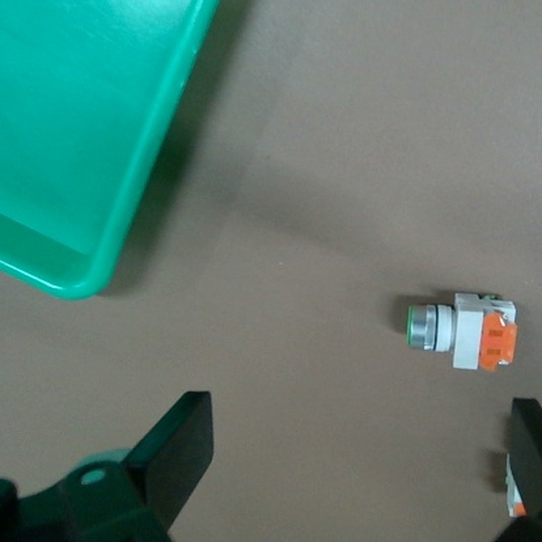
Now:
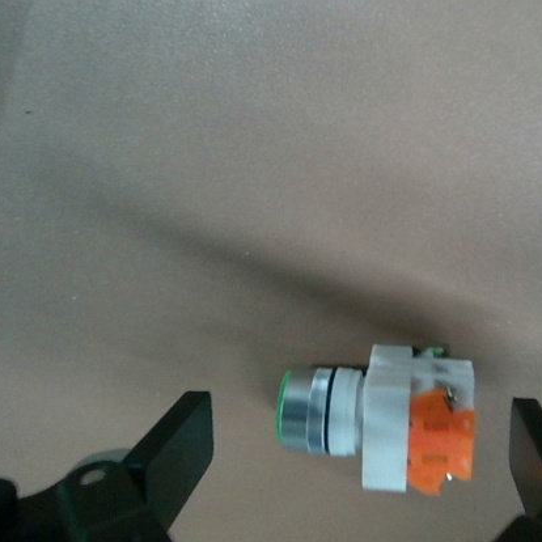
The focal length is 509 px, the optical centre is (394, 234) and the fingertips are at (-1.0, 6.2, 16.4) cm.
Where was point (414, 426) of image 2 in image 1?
[484, 333]
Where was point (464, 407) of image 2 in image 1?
[510, 323]
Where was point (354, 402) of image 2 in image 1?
[450, 323]
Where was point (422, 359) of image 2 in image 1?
[484, 300]
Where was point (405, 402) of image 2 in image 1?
[479, 320]
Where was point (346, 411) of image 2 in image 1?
[446, 328]
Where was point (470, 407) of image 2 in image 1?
[513, 323]
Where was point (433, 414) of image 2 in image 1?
[494, 326]
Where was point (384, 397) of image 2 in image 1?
[468, 317]
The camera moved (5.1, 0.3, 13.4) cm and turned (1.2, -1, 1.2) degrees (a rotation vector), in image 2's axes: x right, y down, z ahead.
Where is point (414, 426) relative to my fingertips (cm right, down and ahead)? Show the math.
Match in image 1: (484, 333)
Lens distortion: small
With the camera's turn undone = (484, 333) rotated by (-1.2, 1, -1.2) degrees = (496, 342)
Parallax in y = 342 − 426 = -84 px
Pixels from centre = 342 − 234 = 108 px
Depth = (focal length × move down − pixels from centre × move ahead) / parallax = (509 × 0.3 − 108 × 13.4) / (-84) = (152.7 − 1447.2) / (-84) = -1294.5 / (-84) = 15.4 cm
Right of the camera = (x − centre x) × depth / focal length = (414 − 394) × 15.4 / 509 = 0.6 cm
Down from the camera = (y − centre y) × depth / focal length = (426 − 234) × 15.4 / 509 = 5.8 cm
Offset = (right, down, depth) − fingertips = (0.6, 5.8, 15.4) − (-1.0, 6.2, 16.4) = (1.6, -0.4, -1.0) cm
Is that point where the fingertips would close? yes
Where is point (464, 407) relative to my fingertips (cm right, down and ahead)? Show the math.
Match in image 1: (510, 323)
Lens distortion: small
With the camera's turn undone = (510, 323) rotated by (-1.2, 1, -1.2) degrees = (522, 332)
Parallax in y = 332 − 407 = -75 px
Pixels from centre = 332 − 234 = 98 px
Depth = (focal length × move down − pixels from centre × move ahead) / parallax = (509 × 0.3 − 98 × 13.4) / (-75) = (152.7 − 1313.2) / (-75) = -1160.5 / (-75) = 15.5 cm
Right of the camera = (x − centre x) × depth / focal length = (464 − 394) × 15.5 / 509 = 2.1 cm
Down from the camera = (y − centre y) × depth / focal length = (407 − 234) × 15.5 / 509 = 5.3 cm
Offset = (right, down, depth) − fingertips = (2.1, 5.3, 15.5) − (-1.0, 6.2, 16.4) = (3.1, -0.9, -0.9) cm
Is that point where the fingertips would close? maybe
